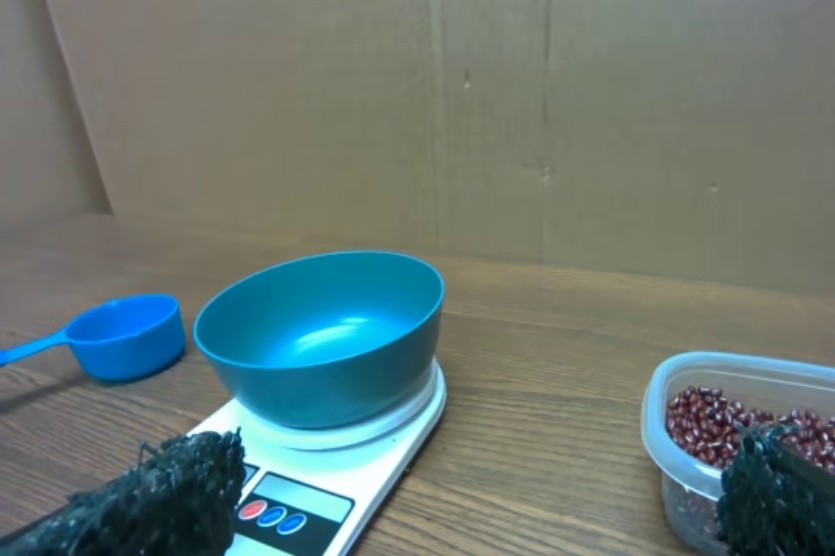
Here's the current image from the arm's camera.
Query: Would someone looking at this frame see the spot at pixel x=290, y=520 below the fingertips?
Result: yes
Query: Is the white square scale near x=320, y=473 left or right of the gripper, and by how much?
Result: left by 10.7 centimeters
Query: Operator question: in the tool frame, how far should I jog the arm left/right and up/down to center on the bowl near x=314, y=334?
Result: left by 14.9 centimeters, then down by 14.7 centimeters
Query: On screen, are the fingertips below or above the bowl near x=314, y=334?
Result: below
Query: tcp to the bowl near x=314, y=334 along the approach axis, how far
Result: 28.8 centimeters
